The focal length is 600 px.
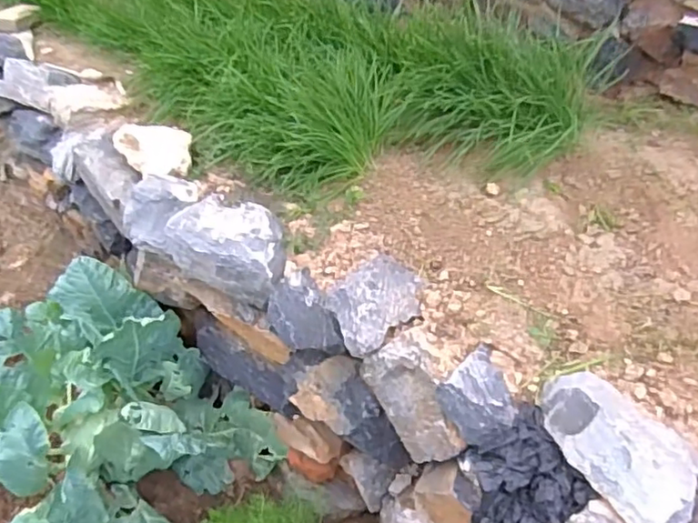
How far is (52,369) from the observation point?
4.241 ft

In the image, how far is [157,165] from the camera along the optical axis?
4.253ft

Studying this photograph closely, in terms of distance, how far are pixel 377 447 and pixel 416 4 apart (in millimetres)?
1078

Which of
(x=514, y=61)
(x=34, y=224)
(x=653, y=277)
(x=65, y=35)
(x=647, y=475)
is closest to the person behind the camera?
(x=647, y=475)

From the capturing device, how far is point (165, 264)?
132.0 cm

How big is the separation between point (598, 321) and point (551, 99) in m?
0.499

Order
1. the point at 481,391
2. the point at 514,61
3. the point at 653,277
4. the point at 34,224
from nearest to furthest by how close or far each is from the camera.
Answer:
the point at 481,391 < the point at 653,277 < the point at 514,61 < the point at 34,224

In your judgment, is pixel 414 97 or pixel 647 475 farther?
pixel 414 97

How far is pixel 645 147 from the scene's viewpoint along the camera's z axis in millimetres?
1341

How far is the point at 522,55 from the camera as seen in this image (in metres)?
1.261

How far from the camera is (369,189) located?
1316 mm

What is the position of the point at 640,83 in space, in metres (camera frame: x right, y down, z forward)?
(0.680, -0.418, 1.436)

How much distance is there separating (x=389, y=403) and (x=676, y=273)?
1.873 ft

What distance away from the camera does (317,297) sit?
105.4 cm

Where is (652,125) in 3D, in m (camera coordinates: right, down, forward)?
(0.681, -0.305, 1.380)

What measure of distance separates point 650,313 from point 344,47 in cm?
86.0

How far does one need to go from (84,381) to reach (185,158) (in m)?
0.537

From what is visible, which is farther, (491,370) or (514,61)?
(514,61)

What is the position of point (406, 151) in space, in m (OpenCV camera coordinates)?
(0.133, -0.258, 1.410)

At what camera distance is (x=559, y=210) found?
48.65 inches

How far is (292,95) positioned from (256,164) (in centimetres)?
16.6

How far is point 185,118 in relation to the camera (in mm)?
1458

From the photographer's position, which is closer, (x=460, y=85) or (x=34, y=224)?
(x=460, y=85)
